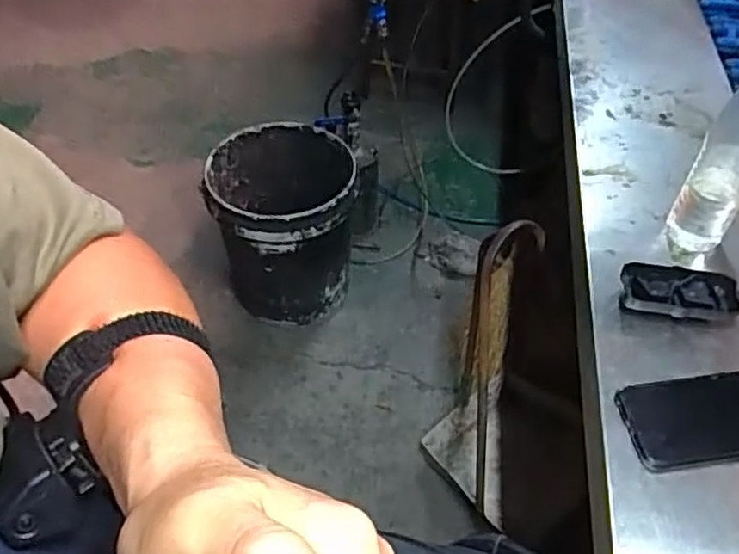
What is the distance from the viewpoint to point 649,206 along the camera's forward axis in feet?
2.455

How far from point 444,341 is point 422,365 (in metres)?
0.078

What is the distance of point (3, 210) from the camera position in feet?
0.986

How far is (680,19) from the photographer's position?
42.44 inches

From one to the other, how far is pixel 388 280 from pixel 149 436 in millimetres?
1433

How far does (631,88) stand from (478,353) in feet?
1.468

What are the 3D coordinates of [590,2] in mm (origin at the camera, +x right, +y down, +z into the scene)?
(382, -474, 1104)

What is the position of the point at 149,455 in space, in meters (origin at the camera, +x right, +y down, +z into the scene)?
(-0.080, 0.065, 0.239)

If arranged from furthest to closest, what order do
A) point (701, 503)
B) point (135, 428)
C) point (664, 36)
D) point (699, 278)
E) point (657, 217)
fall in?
1. point (664, 36)
2. point (657, 217)
3. point (699, 278)
4. point (701, 503)
5. point (135, 428)

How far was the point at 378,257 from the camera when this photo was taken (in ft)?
5.685

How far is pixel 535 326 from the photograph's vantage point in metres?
1.201

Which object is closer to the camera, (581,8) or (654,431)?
(654,431)

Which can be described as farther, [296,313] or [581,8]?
[296,313]

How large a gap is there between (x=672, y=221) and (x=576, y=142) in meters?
0.190

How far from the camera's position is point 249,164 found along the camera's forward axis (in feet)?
4.821

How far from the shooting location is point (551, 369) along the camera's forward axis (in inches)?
47.94

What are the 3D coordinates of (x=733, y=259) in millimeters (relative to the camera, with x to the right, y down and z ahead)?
(399, -19, 696)

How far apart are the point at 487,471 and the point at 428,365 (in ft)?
0.892

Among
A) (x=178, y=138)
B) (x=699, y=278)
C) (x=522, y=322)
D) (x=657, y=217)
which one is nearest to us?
(x=699, y=278)

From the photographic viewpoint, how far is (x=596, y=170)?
795 millimetres

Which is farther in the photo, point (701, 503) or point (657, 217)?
point (657, 217)

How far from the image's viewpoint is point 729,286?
63.2 cm

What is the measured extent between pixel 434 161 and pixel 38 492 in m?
1.839
